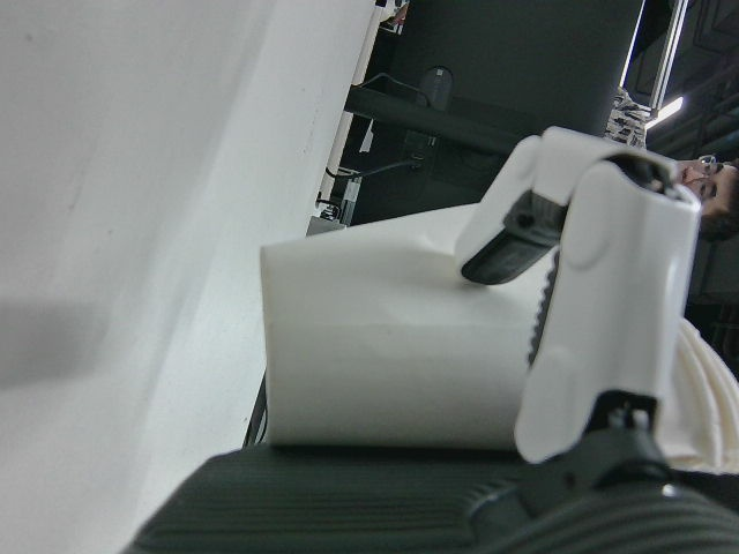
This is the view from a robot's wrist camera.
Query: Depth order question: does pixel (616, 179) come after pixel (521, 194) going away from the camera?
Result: no
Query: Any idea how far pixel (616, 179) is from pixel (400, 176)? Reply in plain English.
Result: The Euclidean distance from pixel (616, 179) to pixel (400, 176) measures 696mm.
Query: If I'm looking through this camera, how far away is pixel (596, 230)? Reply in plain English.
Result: From the lens, pixel (596, 230) is about 85mm away.
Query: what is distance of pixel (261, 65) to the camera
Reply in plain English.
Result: The camera's distance to pixel (261, 65) comes out to 263mm.
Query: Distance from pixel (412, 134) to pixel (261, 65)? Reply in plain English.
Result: As the crow flies, pixel (261, 65) to pixel (412, 134) is 513mm.
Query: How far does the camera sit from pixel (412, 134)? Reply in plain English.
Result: In camera coordinates, pixel (412, 134) has a depth of 754mm.
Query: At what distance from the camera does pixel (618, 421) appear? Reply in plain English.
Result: Measured from the camera, pixel (618, 421) is 77mm away.
